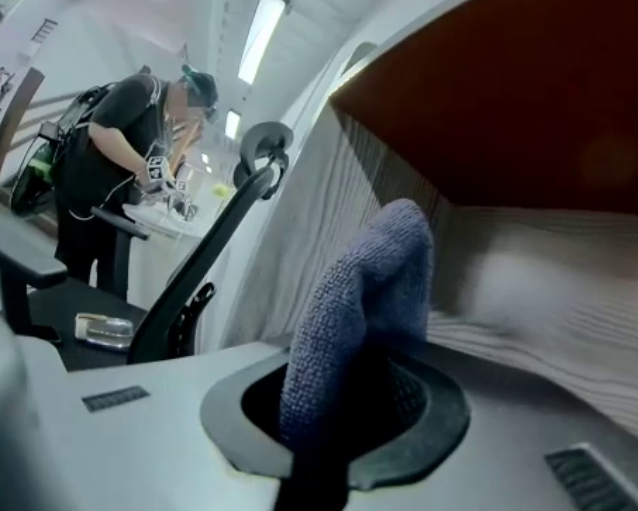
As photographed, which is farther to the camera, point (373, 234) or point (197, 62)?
point (197, 62)

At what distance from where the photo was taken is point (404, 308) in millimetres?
89

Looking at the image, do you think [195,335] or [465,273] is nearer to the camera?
[465,273]

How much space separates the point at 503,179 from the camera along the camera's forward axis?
0.089 m

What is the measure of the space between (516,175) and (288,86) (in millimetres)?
2733

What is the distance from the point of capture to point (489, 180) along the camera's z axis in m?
0.097

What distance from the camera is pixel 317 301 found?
6.9 cm

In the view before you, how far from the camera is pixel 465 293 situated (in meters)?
0.129

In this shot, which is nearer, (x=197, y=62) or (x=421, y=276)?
(x=421, y=276)

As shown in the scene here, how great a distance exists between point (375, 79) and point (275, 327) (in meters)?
0.118

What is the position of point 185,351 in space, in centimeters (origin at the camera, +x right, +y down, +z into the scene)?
(-35.1, 25.5, 50.7)

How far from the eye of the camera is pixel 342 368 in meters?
0.068

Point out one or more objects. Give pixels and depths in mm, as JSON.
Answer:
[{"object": "blue cloth", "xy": [364, 293], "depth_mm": 77}]

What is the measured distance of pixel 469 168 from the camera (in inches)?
3.79

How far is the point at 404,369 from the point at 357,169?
0.305ft

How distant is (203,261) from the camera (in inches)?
13.44

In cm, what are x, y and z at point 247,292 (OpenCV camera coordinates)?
(-3.1, 1.6, 9.2)

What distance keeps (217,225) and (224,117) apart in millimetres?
3597
